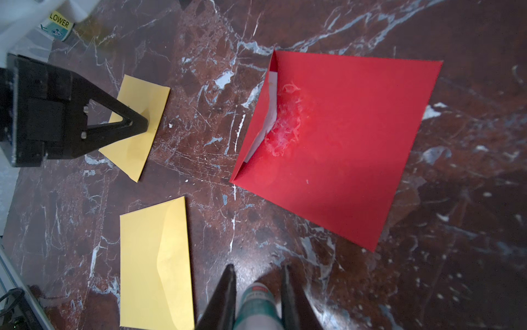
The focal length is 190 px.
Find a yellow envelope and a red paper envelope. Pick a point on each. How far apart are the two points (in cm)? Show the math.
Yellow envelope: at (156, 282), depth ≈ 18.2 cm
Red paper envelope: at (332, 131), depth ≈ 12.7 cm
Difference in the image plane ≈ 19.8 cm
Depth difference = 18.2 - 12.7 = 5.5 cm
Straight-line distance = √(difference in the image plane² + depth difference²) = √(19.8² + 5.5²) = 20.5 cm
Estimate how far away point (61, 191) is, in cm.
31.2
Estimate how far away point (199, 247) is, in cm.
16.8
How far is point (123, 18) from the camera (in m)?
0.29
